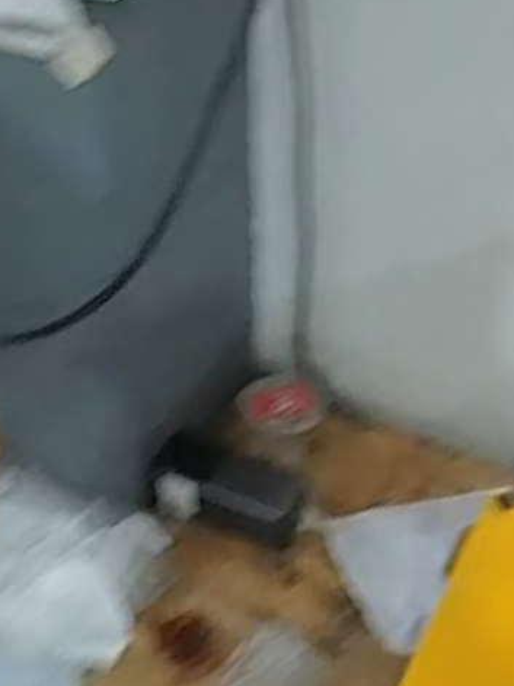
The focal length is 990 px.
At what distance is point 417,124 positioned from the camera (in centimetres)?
82.5

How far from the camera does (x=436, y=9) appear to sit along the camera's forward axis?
2.503 ft

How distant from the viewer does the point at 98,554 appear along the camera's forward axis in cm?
83.3

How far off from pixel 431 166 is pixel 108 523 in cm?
41.0

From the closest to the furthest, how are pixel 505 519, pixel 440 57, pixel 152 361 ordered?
pixel 505 519 < pixel 440 57 < pixel 152 361

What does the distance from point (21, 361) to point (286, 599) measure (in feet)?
0.979

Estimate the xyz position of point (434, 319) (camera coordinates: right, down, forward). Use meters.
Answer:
(0.164, -0.022, 0.909)

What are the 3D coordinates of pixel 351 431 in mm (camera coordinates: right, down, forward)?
(89, 82, 943)

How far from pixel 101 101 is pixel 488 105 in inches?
12.75

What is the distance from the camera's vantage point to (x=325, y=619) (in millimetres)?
823

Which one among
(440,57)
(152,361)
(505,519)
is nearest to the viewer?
(505,519)

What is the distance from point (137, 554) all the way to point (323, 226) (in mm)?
323

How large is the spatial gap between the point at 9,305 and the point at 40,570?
0.714 ft

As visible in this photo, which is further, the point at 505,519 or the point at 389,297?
the point at 389,297

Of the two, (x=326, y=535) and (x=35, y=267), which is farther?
(x=326, y=535)

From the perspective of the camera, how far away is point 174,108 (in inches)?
27.59

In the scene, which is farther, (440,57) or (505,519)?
(440,57)

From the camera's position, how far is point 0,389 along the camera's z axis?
0.888 metres

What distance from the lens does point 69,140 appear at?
70.2cm

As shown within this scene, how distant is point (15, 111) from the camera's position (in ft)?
2.322

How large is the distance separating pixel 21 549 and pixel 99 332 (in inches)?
7.54

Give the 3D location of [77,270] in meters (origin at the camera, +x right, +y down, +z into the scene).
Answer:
(-0.139, -0.057, 0.766)

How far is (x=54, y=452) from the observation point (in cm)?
88.1
